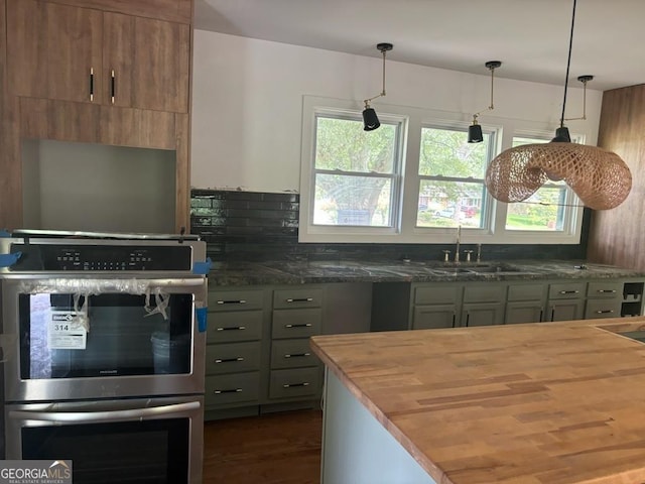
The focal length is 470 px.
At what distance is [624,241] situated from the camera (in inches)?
165

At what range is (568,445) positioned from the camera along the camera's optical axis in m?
1.05

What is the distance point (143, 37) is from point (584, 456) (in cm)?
261

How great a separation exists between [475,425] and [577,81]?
3893mm

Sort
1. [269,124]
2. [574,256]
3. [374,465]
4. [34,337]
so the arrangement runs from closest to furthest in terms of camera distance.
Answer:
[374,465] → [34,337] → [269,124] → [574,256]

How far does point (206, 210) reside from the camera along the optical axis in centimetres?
326

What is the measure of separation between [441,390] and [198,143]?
98.7 inches

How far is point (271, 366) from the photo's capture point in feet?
9.64

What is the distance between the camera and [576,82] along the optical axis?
409 cm

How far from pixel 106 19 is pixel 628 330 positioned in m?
2.95

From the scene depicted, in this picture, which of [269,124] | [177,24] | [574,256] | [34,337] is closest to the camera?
[34,337]

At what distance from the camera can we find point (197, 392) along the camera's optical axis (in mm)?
2025

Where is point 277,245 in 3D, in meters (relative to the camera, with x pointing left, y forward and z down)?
(0.33, 3.47, 0.03)

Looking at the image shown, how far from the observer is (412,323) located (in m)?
3.21

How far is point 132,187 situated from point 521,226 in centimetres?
334

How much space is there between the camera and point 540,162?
1795mm

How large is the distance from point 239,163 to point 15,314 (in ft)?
6.04

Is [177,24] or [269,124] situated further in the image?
[269,124]

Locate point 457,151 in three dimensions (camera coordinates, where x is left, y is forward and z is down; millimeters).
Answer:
(-1159, 4031, -777)

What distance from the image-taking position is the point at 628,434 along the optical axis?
43.6 inches

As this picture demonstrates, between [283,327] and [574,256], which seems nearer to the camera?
[283,327]

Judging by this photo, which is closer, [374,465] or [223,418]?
[374,465]

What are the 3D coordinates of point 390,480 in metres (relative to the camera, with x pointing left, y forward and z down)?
(-0.19, 1.32, 0.67)
